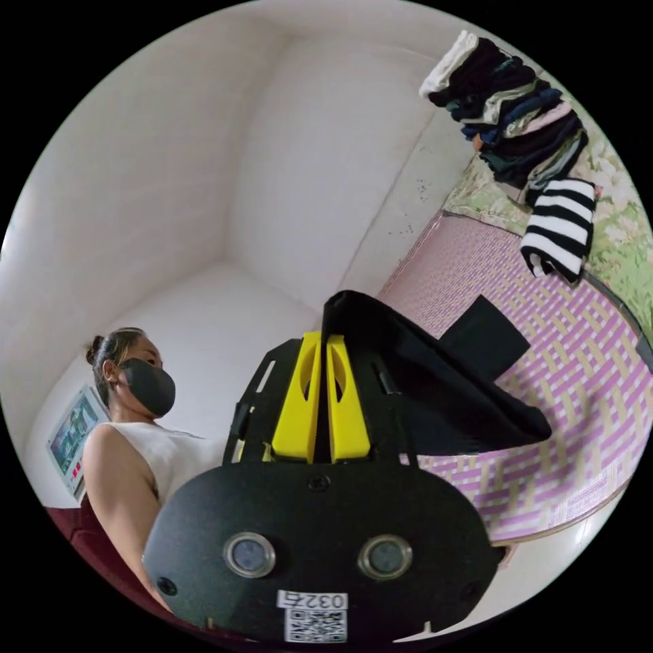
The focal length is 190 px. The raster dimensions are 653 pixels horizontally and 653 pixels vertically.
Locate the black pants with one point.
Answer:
(436, 388)

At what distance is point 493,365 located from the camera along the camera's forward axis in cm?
39.6

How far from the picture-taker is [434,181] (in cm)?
119.3

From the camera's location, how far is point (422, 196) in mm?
1330

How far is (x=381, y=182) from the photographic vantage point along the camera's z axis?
136.7 centimetres

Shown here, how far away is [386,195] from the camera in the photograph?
143.9 cm

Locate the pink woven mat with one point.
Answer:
[544, 381]
